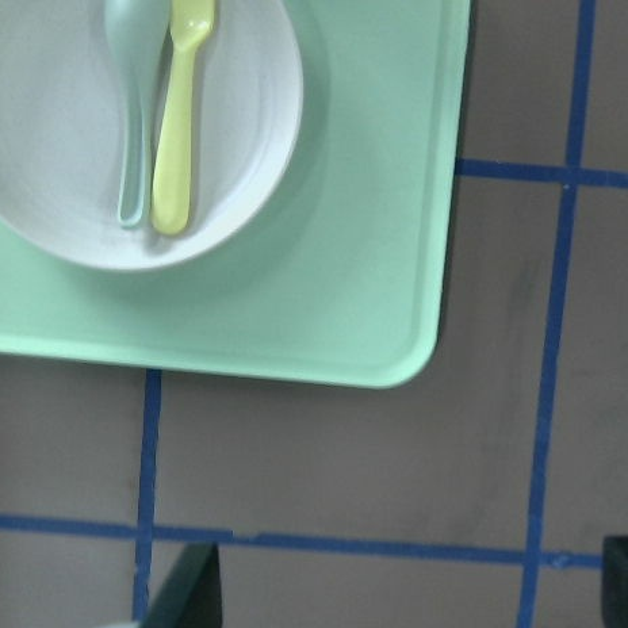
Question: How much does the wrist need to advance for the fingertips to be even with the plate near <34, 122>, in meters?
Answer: 0.221m

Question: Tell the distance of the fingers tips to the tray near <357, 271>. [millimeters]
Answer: 240mm

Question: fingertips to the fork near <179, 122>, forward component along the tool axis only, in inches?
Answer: 8.5in

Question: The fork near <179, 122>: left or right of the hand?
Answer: left

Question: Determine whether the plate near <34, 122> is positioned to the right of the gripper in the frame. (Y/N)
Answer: N

